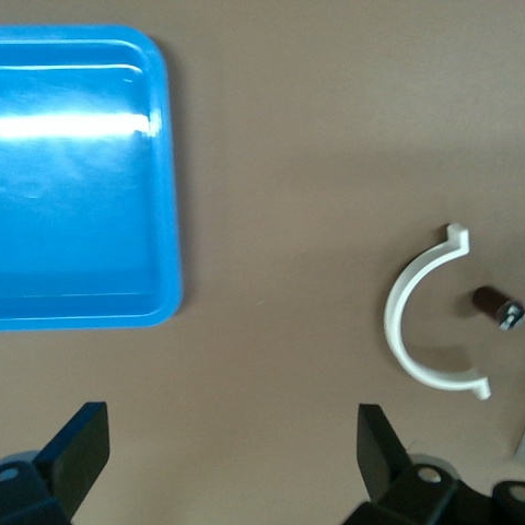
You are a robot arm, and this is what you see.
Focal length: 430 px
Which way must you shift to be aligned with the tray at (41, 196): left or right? left
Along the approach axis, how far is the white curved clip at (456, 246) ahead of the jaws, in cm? 25.8
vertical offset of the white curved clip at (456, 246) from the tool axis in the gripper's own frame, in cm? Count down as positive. -6.0
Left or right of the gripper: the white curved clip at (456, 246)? right
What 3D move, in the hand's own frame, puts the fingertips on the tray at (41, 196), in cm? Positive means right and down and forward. [-19.7, -10.8, 24.5]
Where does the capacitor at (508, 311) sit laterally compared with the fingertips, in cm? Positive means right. 25.1
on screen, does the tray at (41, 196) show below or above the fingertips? Above.
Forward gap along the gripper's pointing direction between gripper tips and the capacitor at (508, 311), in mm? 245
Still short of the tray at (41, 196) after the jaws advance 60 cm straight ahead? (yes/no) No.
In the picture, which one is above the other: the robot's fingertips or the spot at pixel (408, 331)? The spot at pixel (408, 331).
